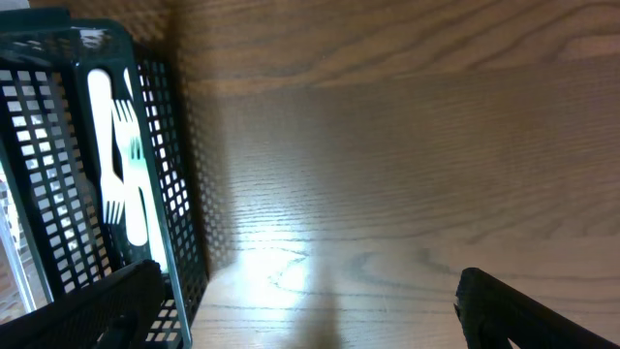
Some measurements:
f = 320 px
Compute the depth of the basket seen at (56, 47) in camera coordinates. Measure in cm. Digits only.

25.5

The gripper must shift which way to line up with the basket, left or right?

left

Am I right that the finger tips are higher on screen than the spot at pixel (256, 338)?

yes

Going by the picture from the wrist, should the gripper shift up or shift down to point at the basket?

up

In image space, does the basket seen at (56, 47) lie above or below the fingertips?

above

